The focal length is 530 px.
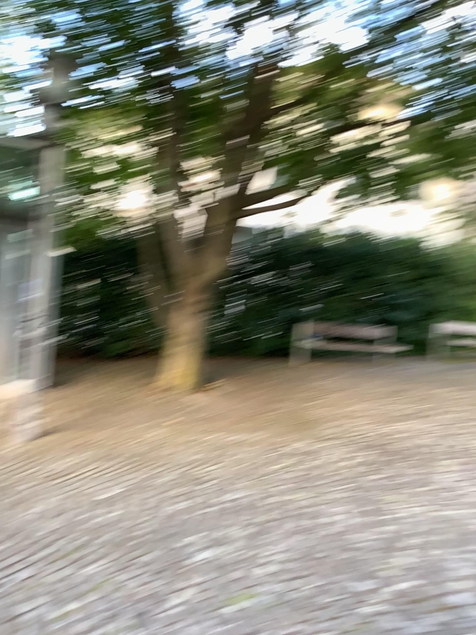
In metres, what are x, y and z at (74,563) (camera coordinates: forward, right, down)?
(2.49, -0.77, 1.20)

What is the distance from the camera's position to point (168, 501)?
329 centimetres

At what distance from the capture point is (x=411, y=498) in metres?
3.34

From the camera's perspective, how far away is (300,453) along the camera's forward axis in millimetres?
4336

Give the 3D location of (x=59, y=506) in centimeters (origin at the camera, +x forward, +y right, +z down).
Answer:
(321, -108, 119)

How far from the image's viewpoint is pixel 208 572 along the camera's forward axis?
7.95 ft

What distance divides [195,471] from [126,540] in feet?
3.89

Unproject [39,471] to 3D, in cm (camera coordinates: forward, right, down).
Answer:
(386, -145, 118)

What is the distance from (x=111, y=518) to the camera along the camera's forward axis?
9.89ft

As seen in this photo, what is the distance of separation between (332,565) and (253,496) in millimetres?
962

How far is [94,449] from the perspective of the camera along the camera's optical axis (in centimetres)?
438

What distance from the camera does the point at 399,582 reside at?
2344 millimetres

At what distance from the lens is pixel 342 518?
3031 mm

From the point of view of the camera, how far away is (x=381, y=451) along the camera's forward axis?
437cm
